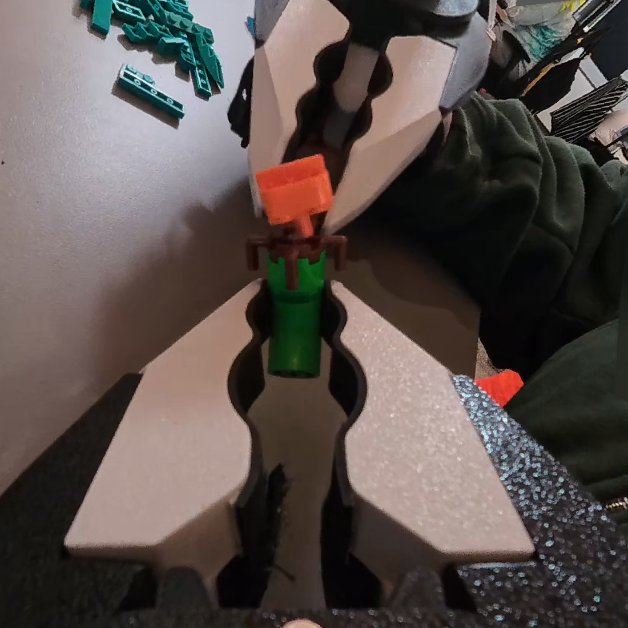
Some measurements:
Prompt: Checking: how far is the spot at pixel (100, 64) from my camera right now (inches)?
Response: The range from the camera to the spot at pixel (100, 64) is 8.3 in.

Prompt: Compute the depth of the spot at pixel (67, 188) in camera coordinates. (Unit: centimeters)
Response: Measured from the camera, the spot at pixel (67, 188) is 16.4 cm away.

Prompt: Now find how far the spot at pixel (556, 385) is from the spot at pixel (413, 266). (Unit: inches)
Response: The direct distance between the spot at pixel (413, 266) and the spot at pixel (556, 385) works out to 4.5 in.

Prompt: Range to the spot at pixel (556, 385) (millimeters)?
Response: From where the picture was taken, the spot at pixel (556, 385) is about 263 mm away.

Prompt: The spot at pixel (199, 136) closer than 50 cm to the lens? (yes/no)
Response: yes

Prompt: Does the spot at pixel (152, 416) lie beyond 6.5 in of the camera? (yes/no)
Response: no

